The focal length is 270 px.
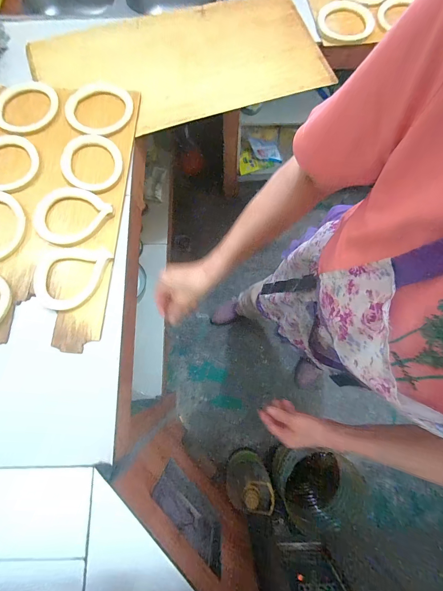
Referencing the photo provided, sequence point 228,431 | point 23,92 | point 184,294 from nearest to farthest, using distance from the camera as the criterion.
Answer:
point 184,294
point 23,92
point 228,431

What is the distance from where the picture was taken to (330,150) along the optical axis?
0.258 meters

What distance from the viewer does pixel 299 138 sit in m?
0.271

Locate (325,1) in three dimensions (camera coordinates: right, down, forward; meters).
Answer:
(0.331, -0.933, 0.899)

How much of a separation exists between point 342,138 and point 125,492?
2.230ft

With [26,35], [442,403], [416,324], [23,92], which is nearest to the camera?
[416,324]

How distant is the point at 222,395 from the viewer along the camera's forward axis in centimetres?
131.1

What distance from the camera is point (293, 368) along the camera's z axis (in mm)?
1321

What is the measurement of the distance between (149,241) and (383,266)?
1.024 metres

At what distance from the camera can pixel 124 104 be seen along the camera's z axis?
0.776m

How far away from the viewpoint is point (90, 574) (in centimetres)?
48.0

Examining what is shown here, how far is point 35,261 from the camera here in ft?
2.136

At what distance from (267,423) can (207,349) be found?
0.843 metres

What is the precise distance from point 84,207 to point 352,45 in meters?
0.934

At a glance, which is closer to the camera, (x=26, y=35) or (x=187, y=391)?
(x=26, y=35)

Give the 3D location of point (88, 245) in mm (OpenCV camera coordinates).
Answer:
(-308, -111, 646)

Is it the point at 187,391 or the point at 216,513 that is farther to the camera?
the point at 187,391

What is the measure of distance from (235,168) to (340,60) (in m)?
0.605

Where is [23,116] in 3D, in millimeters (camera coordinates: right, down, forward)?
(-535, -481, 765)

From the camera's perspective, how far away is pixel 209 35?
2.725 ft

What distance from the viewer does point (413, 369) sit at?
24.9 centimetres

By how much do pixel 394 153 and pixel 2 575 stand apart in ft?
2.880

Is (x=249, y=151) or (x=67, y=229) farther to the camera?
(x=249, y=151)
